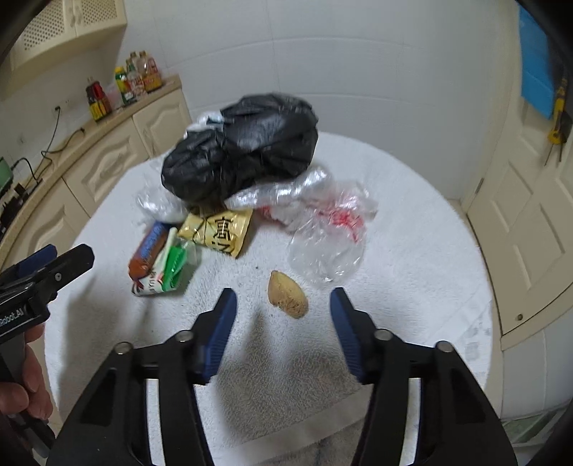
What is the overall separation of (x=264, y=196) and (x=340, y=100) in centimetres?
93.4

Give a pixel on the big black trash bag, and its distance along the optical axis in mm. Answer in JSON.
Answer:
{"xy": [244, 147], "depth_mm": 160}

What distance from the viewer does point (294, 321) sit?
14.7 centimetres

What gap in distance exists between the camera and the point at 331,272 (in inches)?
6.40

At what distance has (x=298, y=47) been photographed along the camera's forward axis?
0.68 m

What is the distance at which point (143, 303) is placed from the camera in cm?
16.5

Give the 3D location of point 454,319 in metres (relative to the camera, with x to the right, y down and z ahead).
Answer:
(0.136, 0.065, 0.123)

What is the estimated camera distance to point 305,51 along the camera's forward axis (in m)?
0.69

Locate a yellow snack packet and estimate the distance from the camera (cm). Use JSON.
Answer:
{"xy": [218, 229], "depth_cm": 19.1}

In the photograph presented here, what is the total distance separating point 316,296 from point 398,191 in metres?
0.16

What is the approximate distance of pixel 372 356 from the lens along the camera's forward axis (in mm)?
68

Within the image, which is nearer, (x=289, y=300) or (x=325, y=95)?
(x=289, y=300)

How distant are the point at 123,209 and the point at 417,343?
1.193 feet

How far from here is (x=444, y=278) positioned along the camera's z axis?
0.15 meters

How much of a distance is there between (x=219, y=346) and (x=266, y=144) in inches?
5.52

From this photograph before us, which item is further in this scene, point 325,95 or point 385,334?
point 325,95

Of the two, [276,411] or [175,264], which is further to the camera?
[175,264]

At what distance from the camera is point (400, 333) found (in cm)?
12.9

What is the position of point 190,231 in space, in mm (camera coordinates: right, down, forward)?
(-84, -3, 195)
